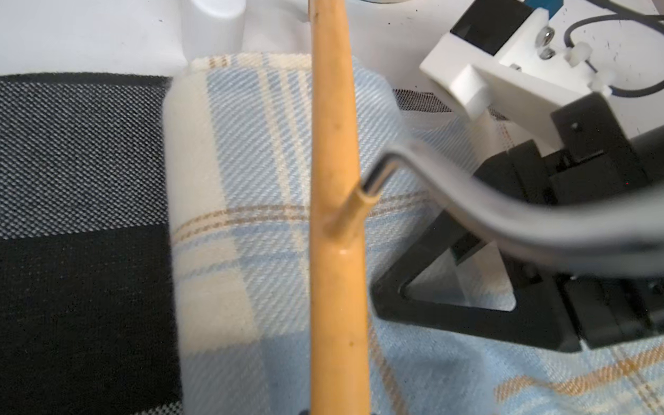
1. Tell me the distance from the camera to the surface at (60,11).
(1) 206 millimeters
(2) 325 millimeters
1
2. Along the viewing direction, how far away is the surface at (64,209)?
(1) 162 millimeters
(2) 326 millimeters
1
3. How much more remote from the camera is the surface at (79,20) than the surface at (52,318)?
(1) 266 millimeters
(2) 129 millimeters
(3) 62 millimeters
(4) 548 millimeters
3
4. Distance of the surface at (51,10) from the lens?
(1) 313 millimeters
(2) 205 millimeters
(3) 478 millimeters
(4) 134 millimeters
2
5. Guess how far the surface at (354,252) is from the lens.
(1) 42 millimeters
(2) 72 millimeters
2
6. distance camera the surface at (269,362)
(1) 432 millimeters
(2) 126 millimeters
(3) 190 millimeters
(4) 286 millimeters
2
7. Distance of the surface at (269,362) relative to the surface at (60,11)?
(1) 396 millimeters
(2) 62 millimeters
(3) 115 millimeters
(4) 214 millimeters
4
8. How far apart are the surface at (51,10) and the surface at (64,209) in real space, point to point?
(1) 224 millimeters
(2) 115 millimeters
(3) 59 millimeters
2
